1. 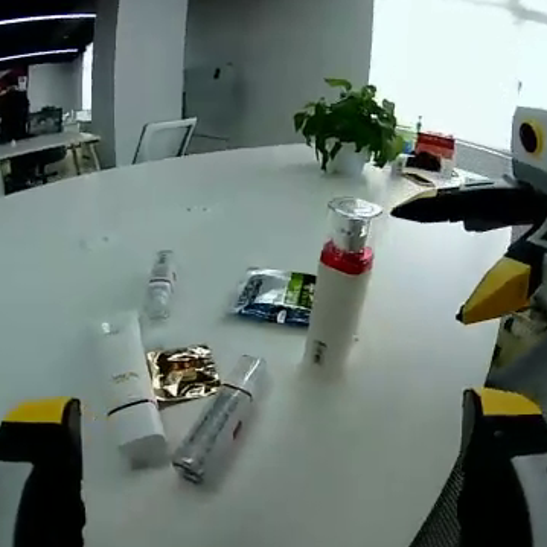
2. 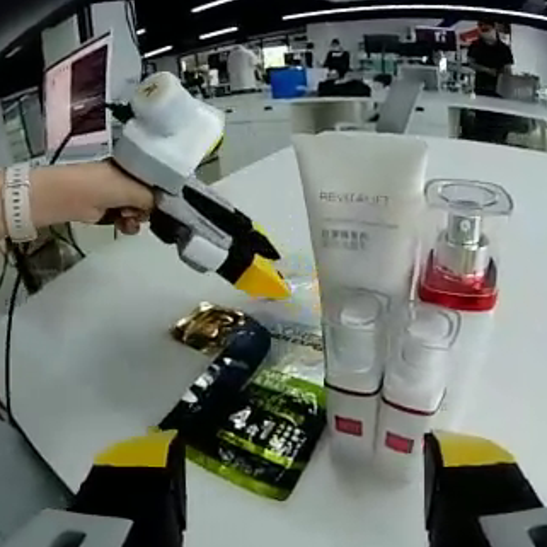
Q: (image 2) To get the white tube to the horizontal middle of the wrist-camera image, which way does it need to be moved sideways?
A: Left
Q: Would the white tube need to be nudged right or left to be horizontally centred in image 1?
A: Right
